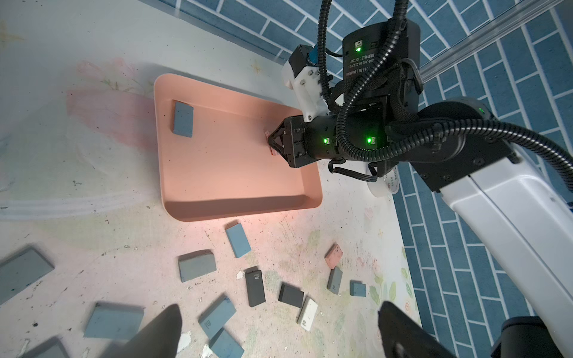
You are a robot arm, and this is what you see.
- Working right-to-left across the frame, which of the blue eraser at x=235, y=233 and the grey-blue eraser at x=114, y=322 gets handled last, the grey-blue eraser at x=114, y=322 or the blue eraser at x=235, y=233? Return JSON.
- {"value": "the grey-blue eraser"}
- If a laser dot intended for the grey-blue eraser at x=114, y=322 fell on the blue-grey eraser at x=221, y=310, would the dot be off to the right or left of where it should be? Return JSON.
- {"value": "right"}
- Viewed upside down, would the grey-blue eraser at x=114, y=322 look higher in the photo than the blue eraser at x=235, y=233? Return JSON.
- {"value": "yes"}
